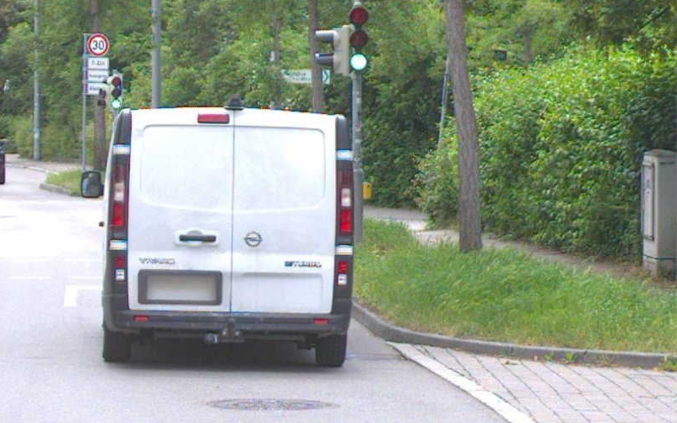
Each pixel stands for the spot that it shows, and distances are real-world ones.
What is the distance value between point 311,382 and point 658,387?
7.85ft

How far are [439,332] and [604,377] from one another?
13.1ft

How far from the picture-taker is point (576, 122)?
38.8 m

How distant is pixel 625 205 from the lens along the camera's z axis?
37.1m

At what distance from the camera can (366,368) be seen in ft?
69.7

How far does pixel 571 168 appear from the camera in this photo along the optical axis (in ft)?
125

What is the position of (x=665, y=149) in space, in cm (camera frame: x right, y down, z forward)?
(392, -74, 3469)

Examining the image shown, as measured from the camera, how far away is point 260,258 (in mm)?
20654

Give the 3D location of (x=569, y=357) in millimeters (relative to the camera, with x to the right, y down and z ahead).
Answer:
(1787, 1125, 22400)

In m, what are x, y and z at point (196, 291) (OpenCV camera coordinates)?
(-1.02, 0.57, 20.65)

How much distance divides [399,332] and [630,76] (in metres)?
12.6

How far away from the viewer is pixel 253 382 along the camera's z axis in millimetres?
19898

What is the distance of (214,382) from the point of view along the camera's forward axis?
1980 cm

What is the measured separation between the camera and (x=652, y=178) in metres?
36.2

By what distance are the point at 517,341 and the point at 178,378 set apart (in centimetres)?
410

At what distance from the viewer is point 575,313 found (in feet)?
75.0

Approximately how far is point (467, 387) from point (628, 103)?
18.1 m
